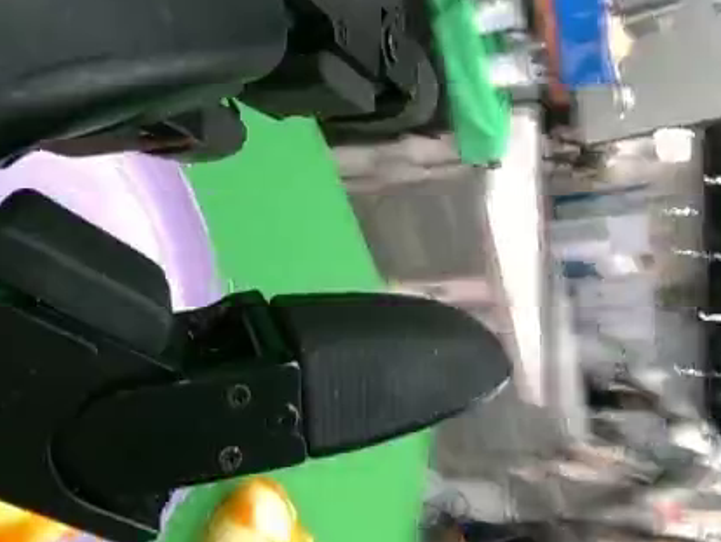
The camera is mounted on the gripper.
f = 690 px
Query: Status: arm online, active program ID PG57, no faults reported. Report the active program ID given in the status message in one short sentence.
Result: The active program ID is PG57.
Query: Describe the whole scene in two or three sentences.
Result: Black gripper fingers reach in from the left over a bright green surface, with a pale purple round object partly hidden behind them and orange-and-white items near the bottom. The view is turned sideways, and the background is a blurry, cluttered indoor space.
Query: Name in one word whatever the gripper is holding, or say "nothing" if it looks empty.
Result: Nothing
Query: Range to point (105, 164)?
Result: Somewhere near 0.309m.
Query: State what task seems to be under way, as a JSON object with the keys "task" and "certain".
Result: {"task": "possibly handling items on a tabletop", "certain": false}
